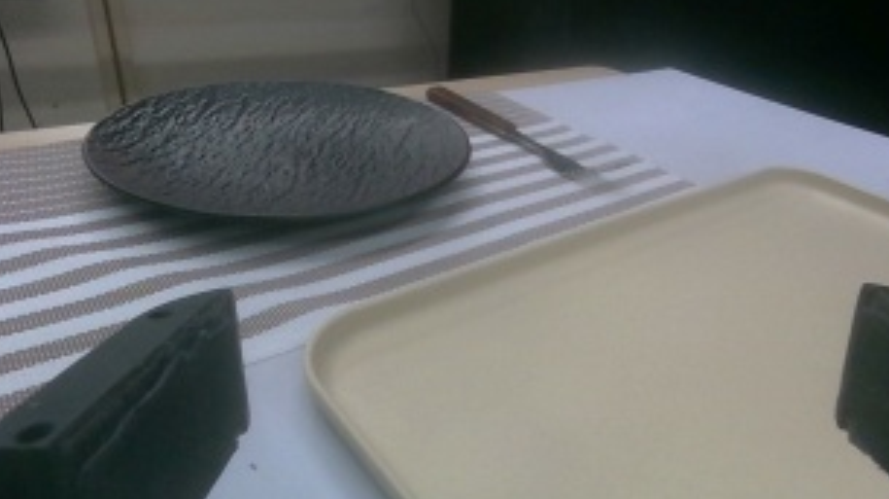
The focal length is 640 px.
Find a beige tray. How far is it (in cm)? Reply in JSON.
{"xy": [578, 395], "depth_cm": 23.3}
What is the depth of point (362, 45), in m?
1.668
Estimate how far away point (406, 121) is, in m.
0.421
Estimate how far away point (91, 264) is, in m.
0.274
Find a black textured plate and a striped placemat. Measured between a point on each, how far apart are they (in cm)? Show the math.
Black textured plate: at (295, 150), depth ≈ 38.6 cm
Striped placemat: at (16, 258), depth ≈ 27.2 cm
Gap in the image plane ≈ 11.2 cm
Depth gap = 38.6 - 27.2 = 11.4 cm
Straight-line distance = √(gap in the image plane² + depth gap²) = √(11.2² + 11.4²) = 16.0 cm
